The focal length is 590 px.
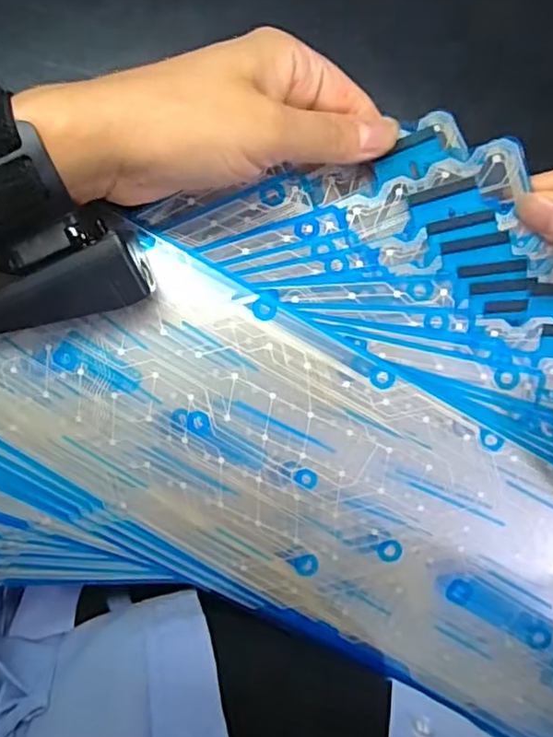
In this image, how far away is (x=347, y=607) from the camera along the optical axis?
11.15 inches

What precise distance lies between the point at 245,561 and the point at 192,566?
25mm

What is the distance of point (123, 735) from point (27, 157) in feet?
0.685

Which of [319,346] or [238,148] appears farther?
[319,346]

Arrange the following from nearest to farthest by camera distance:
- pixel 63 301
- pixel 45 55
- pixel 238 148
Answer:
pixel 238 148 → pixel 63 301 → pixel 45 55

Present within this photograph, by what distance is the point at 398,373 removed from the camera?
270 mm

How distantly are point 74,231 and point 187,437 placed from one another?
4.09 inches

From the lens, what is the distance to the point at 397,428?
0.274 metres

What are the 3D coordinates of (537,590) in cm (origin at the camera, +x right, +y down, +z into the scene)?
(11.2, 9.6, 28.5)

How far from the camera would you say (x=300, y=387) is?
0.270 m

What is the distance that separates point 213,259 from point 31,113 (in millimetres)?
100

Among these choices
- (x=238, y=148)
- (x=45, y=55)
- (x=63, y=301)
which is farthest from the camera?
(x=45, y=55)

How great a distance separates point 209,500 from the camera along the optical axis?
0.273 m

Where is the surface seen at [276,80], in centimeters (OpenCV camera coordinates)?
(-0.2, -10.7, 21.5)

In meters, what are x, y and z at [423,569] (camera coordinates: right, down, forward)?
(0.063, 0.089, 0.283)

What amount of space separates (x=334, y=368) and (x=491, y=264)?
0.078 meters

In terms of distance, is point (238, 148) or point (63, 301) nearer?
point (238, 148)

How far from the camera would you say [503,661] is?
0.290 meters

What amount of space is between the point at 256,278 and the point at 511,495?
0.481ft

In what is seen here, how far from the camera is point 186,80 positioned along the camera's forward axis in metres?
0.197

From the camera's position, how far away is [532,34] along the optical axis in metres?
0.280

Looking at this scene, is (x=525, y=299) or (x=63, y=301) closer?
(x=63, y=301)

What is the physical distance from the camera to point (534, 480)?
278 millimetres
